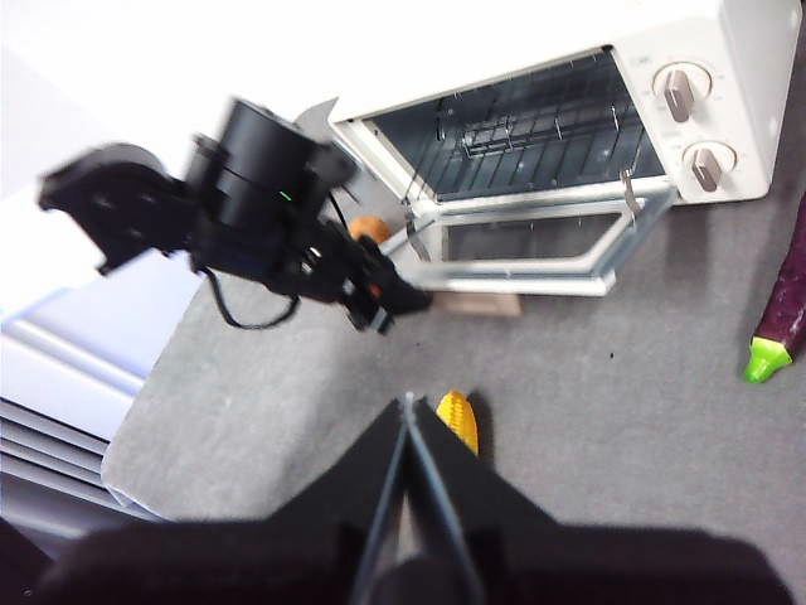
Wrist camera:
From the hand's current position, the eggplant is to the right.
Projected onto the approach axis, the distance from the fingertips to the eggplant comes to 23.6 centimeters.
